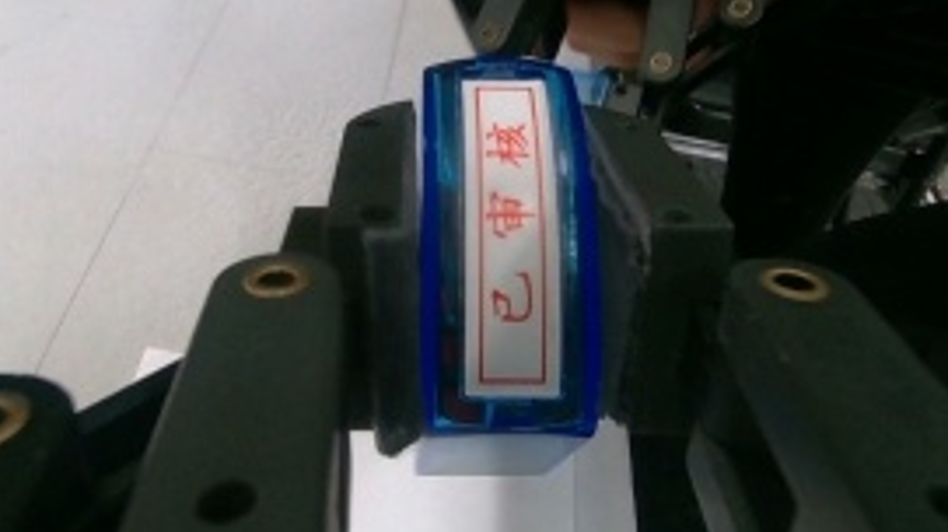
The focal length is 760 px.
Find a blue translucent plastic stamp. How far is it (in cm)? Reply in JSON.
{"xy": [508, 274], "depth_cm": 9.4}
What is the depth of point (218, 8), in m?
0.394
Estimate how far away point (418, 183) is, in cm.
9.8
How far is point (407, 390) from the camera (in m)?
0.093
